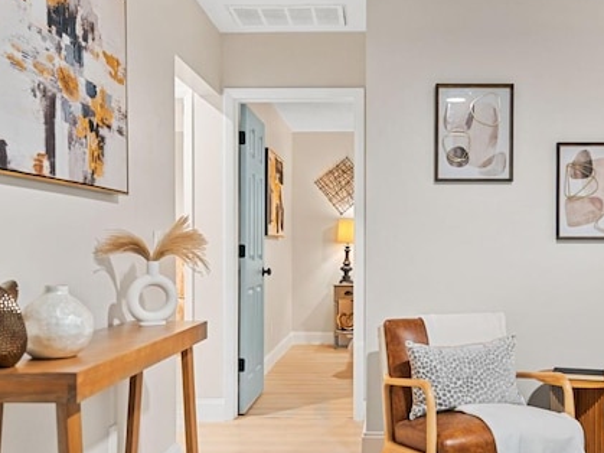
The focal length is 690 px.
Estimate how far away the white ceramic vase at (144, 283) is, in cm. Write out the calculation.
Endpoints: (152, 260), (152, 325)
Physical size ≈ 24.2 cm
Size in the image = 325 − 260 = 65 px
Distance from the camera = focal length × physical size / size in the image = 690 × 24.2 / 65 = 256.9 cm
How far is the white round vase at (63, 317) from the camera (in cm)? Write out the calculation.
Endpoints: (58, 284), (58, 358)
Physical size ≈ 19.1 cm
Size in the image = 358 − 284 = 74 px
Distance from the camera = focal length × physical size / size in the image = 690 × 19.1 / 74 = 178.1 cm
